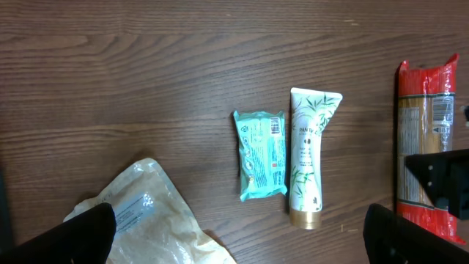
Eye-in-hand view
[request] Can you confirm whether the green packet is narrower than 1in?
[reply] No.
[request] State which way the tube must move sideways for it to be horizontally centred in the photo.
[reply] left
